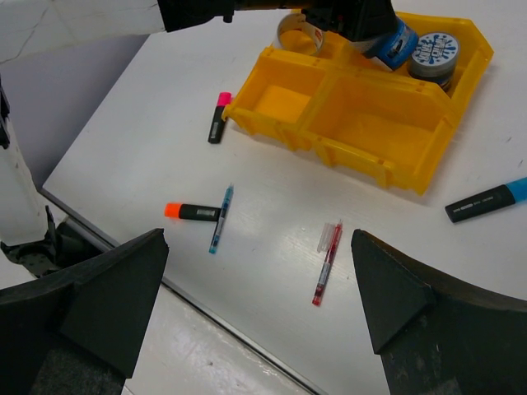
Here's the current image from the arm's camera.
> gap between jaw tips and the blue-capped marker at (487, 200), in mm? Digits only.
368
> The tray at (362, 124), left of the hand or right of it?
right
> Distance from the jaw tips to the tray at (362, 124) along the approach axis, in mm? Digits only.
332
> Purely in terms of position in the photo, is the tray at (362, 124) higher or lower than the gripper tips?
higher
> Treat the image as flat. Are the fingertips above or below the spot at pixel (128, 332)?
above
